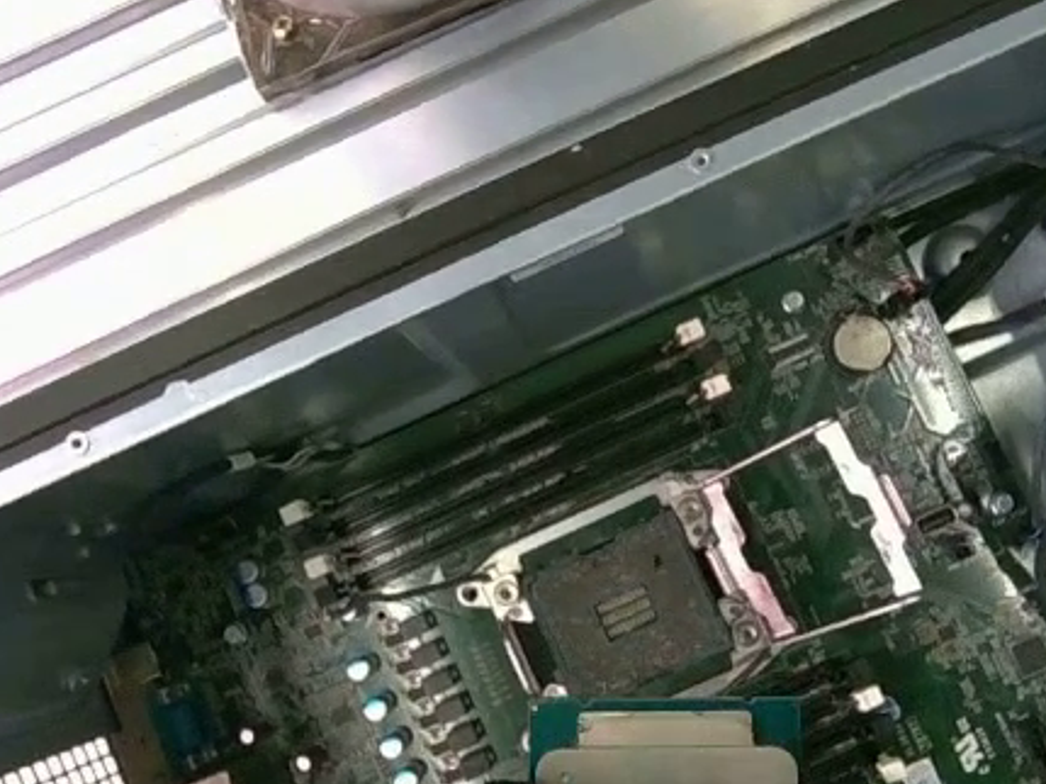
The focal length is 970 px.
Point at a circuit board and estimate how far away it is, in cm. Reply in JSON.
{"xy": [981, 758], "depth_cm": 33.0}
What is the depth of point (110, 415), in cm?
19.4
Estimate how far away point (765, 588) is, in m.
0.32
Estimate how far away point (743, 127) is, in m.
0.20
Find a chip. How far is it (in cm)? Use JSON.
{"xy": [628, 622], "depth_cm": 33.3}
